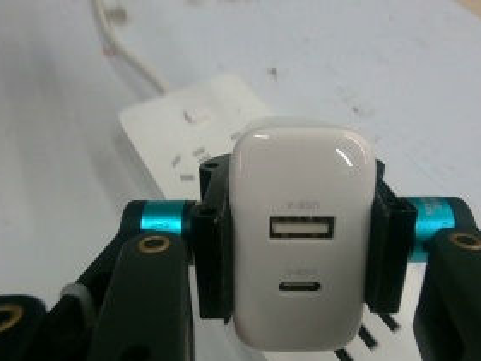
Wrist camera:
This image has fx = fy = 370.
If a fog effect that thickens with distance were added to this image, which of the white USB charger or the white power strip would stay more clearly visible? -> the white USB charger
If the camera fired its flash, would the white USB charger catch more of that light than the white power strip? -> yes
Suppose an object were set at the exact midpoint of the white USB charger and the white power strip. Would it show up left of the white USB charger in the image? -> yes
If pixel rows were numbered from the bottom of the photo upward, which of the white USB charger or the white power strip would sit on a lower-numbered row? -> the white USB charger
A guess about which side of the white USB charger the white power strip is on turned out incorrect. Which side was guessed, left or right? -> right
